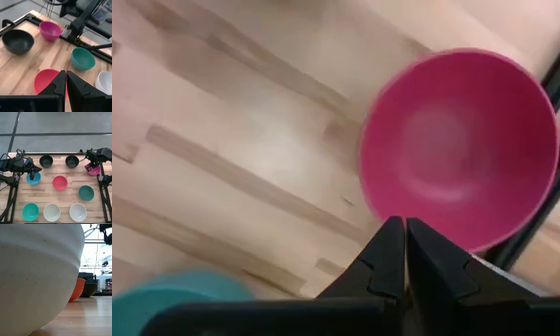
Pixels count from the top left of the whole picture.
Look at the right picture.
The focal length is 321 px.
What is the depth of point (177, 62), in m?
0.26
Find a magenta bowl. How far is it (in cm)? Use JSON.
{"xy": [459, 147], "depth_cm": 29.7}
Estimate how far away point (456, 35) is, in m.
0.28
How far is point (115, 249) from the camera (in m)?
0.29
